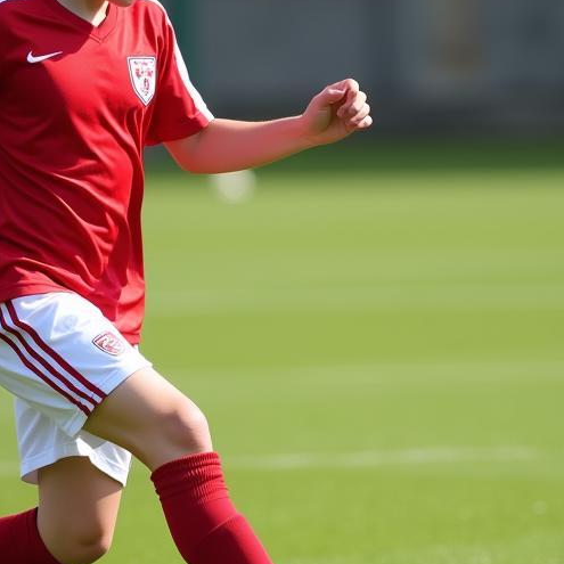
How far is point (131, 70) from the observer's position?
328 inches

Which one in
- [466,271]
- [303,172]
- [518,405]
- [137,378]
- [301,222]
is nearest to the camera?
[137,378]

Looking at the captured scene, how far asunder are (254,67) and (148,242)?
2864 centimetres

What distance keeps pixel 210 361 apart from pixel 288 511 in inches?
270

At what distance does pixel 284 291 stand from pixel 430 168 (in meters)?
22.1

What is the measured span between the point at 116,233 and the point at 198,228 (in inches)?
1027

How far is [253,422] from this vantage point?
54.3ft

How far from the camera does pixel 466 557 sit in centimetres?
1155

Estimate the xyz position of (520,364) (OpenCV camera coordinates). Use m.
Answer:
(1.18, 0.41, 19.46)

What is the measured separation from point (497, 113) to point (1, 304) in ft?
175

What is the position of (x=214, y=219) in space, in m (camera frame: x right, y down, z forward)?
(-0.61, -0.57, 36.01)

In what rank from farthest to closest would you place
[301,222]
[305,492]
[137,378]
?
1. [301,222]
2. [305,492]
3. [137,378]

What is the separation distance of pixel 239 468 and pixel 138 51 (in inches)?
248

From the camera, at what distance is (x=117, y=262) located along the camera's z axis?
8198 mm

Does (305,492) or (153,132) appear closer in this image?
(153,132)

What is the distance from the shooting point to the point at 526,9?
198 feet

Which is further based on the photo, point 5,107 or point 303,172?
point 303,172

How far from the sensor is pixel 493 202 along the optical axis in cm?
3780

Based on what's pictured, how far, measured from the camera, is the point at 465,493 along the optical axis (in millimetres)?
13517

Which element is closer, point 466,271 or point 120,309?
point 120,309

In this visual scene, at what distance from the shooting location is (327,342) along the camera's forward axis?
70.1ft

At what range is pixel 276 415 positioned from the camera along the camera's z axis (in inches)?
667

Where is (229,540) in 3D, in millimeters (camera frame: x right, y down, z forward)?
(-103, 509, 7749)
